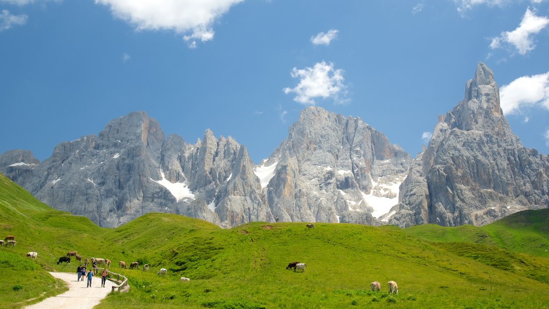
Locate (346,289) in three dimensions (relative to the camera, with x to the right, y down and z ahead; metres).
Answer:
(7.46, 13.94, 43.31)

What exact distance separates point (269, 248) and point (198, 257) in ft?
38.3

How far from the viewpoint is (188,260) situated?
6650cm

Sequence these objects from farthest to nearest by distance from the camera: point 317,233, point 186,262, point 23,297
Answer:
point 317,233, point 186,262, point 23,297

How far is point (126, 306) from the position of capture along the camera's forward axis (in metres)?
32.6

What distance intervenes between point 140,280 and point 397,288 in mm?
27488

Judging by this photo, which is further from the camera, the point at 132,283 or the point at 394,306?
the point at 132,283

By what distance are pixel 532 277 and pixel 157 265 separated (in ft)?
202

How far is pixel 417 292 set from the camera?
139ft

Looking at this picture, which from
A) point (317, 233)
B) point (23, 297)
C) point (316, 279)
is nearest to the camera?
point (23, 297)

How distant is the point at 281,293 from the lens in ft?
131

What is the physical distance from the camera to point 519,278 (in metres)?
64.5

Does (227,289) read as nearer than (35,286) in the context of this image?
No

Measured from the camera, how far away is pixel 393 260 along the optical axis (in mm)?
63688

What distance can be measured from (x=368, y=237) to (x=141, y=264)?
40.0 m

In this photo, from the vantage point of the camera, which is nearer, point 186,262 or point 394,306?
point 394,306

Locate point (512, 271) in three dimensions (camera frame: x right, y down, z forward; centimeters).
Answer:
(3961, 1947, 6962)

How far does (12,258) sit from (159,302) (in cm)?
1689

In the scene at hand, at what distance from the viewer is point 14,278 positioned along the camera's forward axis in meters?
37.6

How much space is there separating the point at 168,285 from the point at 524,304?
3398 centimetres

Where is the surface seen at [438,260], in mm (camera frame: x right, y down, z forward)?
(25711, 16706, 65750)

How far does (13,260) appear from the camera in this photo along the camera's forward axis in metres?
41.6

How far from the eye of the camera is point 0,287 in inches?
1320
